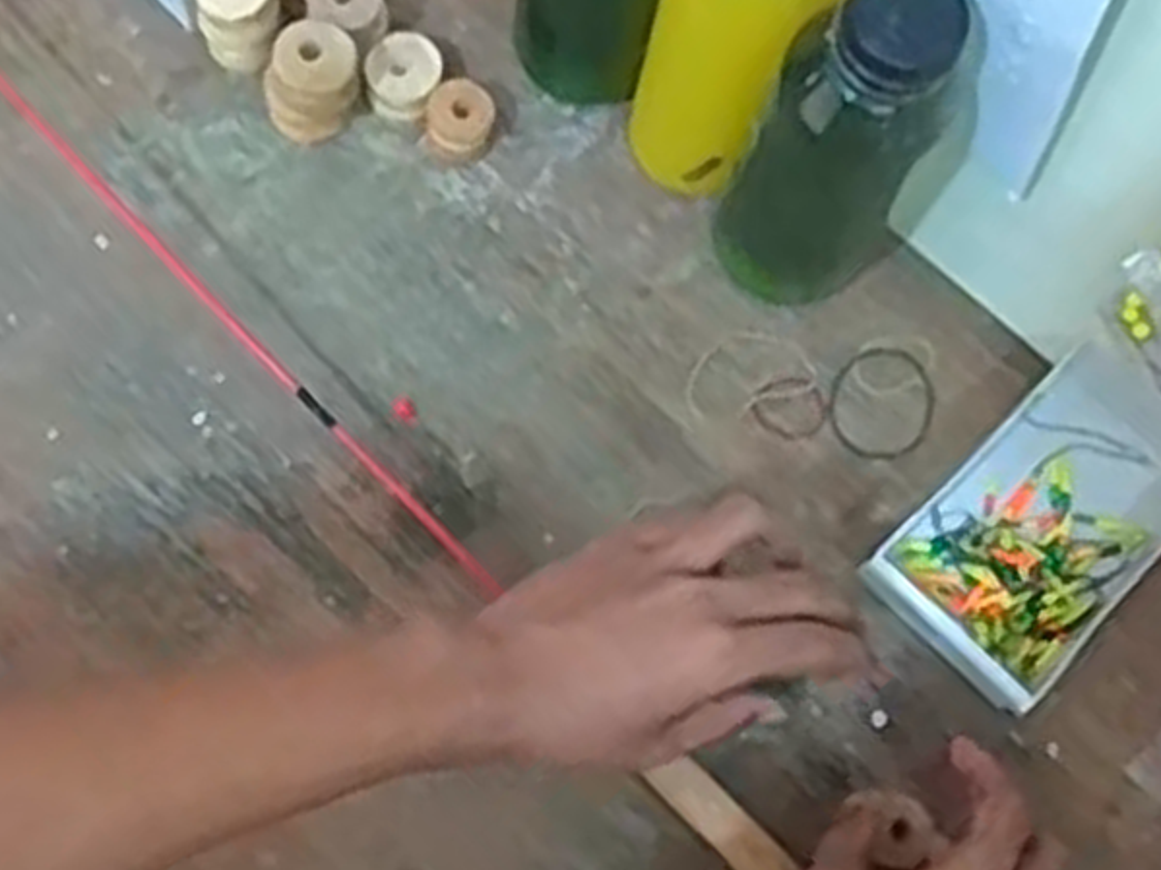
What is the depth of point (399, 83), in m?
0.666
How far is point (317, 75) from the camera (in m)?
0.644
